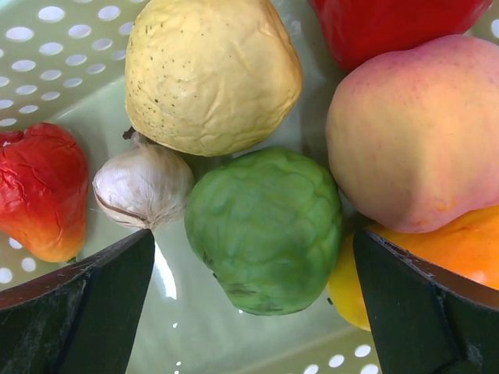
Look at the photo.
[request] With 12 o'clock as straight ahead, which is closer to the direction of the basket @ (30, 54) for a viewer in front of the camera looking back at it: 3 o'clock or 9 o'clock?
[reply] 3 o'clock.
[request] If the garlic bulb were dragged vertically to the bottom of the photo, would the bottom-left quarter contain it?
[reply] Yes.
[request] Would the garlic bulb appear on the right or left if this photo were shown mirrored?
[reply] Right.
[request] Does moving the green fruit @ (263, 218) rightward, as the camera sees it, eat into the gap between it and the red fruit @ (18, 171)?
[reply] No.
